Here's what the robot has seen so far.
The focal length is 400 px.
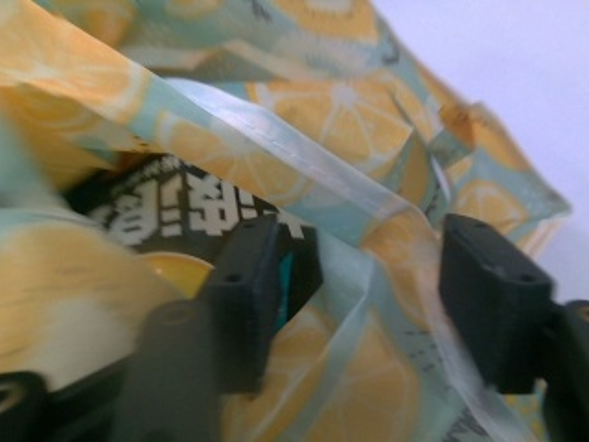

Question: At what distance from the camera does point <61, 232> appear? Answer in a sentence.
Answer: In camera coordinates, point <61, 232> has a depth of 0.093 m.

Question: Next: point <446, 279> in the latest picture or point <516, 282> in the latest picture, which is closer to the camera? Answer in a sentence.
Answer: In the comparison between point <446, 279> in the latest picture and point <516, 282> in the latest picture, the closer to the camera is point <516, 282> in the latest picture.

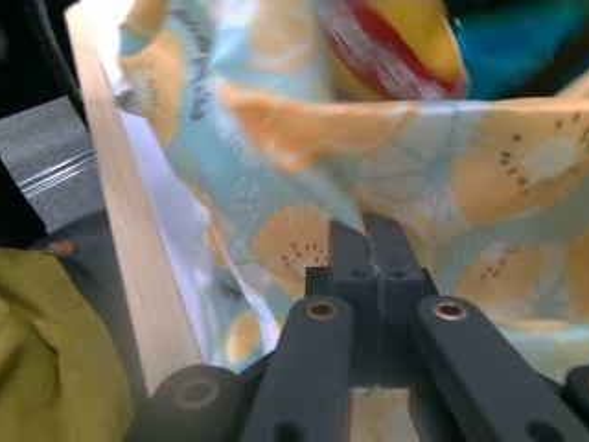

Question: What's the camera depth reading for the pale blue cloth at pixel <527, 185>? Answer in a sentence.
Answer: The pale blue cloth at pixel <527, 185> has a depth from the camera of 0.125 m.

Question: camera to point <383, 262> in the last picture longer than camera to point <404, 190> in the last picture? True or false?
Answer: False

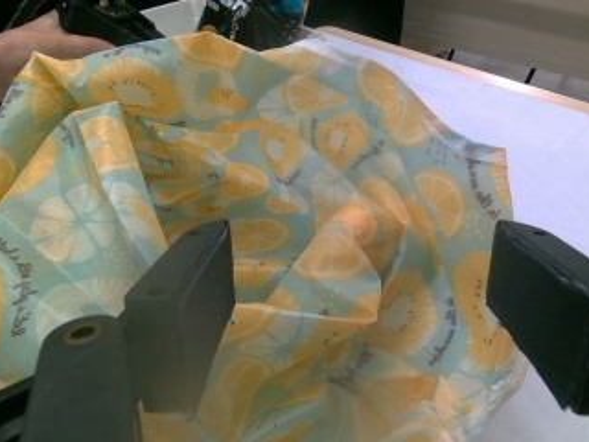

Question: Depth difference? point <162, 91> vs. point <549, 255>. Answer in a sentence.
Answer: The depth of point <162, 91> exceeds that of point <549, 255> by 0.116 m.

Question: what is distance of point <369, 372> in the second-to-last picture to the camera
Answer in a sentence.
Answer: Seen from the camera, point <369, 372> in the second-to-last picture lies at a depth of 0.084 m.

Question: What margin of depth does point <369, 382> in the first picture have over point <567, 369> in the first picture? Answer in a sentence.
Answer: Behind point <567, 369> in the first picture, at a greater camera distance, sits point <369, 382> in the first picture, by 0.035 m.

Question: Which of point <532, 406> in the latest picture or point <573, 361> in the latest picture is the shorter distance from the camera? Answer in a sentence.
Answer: Of point <573, 361> in the latest picture and point <532, 406> in the latest picture, the one nearer the lens is point <573, 361> in the latest picture.

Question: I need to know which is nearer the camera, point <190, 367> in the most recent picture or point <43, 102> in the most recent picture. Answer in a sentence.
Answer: Between point <190, 367> in the most recent picture and point <43, 102> in the most recent picture, the one that comes first in depth is point <190, 367> in the most recent picture.

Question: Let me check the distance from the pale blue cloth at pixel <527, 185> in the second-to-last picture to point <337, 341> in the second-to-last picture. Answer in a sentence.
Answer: Between the pale blue cloth at pixel <527, 185> in the second-to-last picture and point <337, 341> in the second-to-last picture, the distance is 0.097 m.

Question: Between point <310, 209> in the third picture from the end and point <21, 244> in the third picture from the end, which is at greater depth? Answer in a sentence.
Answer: Looking at point <310, 209> in the third picture from the end and point <21, 244> in the third picture from the end, the one further back is point <310, 209> in the third picture from the end.

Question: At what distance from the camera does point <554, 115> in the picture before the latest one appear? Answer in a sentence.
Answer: From the look of it, point <554, 115> in the picture before the latest one is 0.115 m from the camera.

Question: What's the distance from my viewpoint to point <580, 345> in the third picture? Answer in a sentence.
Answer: The z-distance from the camera to point <580, 345> in the third picture is 0.065 m.

